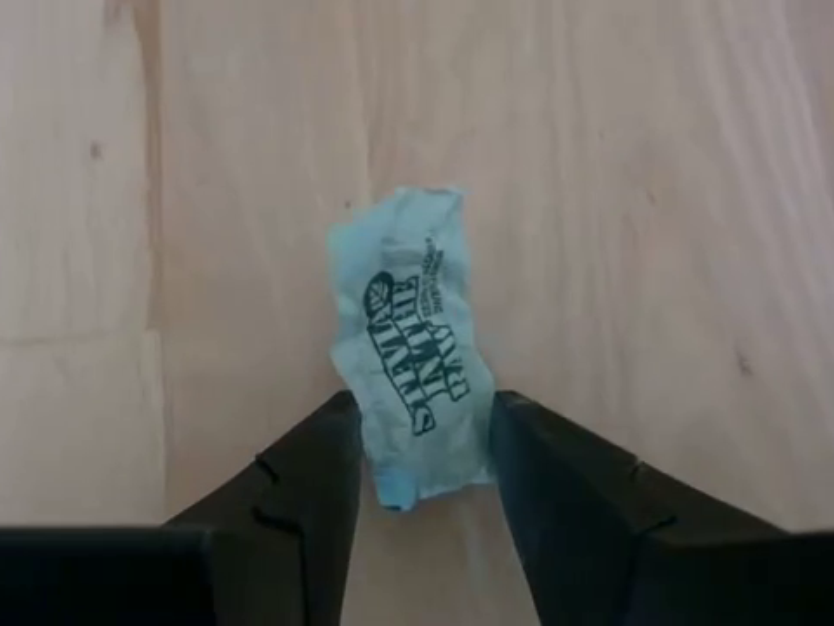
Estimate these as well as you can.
[INFO] Gripper-view vertical move to the crumpled pale green sachet at [409, 355]: up
[INFO] the crumpled pale green sachet at [409, 355] depth (from camera): 10.5 centimetres
